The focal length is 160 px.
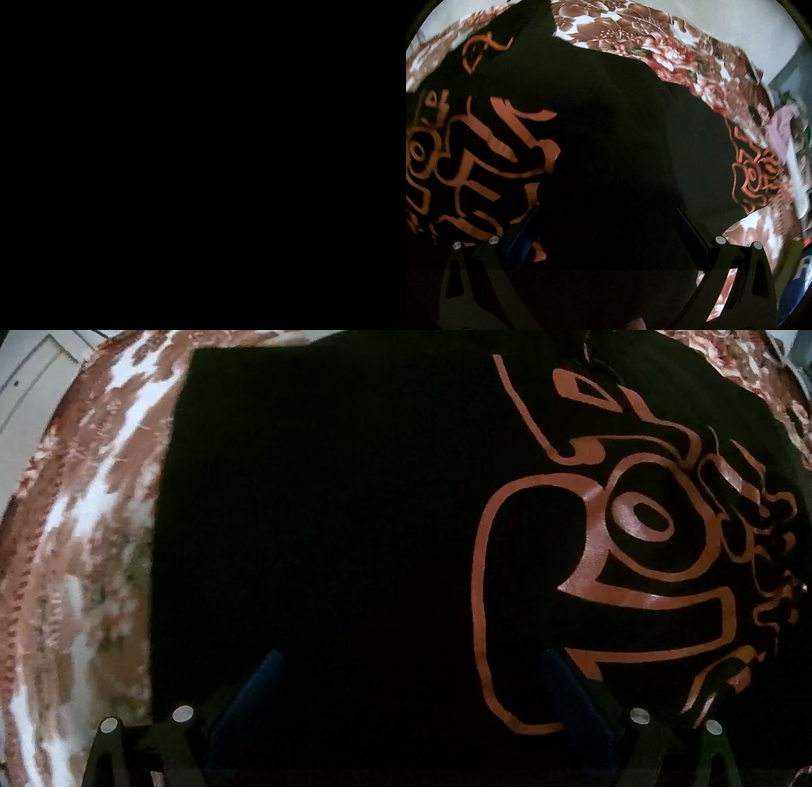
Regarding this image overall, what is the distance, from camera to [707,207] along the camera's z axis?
6.10 inches

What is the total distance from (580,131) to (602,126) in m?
0.020

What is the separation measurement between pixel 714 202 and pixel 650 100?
14.6 centimetres

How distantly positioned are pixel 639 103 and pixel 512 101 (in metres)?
0.127

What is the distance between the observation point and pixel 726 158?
19.7 cm

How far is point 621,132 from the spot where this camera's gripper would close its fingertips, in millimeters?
66

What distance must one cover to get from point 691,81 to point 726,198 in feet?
0.842

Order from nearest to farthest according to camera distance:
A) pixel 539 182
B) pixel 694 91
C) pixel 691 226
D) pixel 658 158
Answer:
pixel 691 226, pixel 539 182, pixel 658 158, pixel 694 91

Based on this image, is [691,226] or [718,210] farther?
[718,210]

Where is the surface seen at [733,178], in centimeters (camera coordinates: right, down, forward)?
(19.8, 2.2, 18.8)

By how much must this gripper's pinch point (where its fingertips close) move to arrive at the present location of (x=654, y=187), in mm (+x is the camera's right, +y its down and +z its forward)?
(38, -16, 1)

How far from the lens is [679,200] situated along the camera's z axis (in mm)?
136

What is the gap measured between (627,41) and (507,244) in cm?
39.2

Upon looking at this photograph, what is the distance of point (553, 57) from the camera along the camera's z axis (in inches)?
5.94

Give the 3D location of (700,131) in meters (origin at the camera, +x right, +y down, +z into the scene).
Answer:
(0.128, -0.046, 0.188)

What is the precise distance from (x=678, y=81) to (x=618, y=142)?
0.238 metres

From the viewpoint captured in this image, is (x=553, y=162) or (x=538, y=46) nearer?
(x=553, y=162)

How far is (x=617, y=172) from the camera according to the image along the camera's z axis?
0.126 m

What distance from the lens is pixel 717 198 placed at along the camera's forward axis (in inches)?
6.44

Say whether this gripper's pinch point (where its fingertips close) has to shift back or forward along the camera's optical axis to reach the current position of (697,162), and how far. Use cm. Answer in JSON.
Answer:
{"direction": "forward", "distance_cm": 3.9}

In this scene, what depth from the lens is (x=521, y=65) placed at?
0.458 ft

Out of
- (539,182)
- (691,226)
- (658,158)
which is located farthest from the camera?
(658,158)

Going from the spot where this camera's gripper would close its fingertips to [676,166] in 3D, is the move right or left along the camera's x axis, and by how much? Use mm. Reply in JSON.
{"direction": "right", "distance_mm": 70}

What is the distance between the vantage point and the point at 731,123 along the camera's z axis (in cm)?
24.0

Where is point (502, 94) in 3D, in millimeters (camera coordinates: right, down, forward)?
(-111, -72, 122)

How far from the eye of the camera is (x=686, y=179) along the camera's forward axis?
155mm

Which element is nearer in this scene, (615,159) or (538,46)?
(615,159)
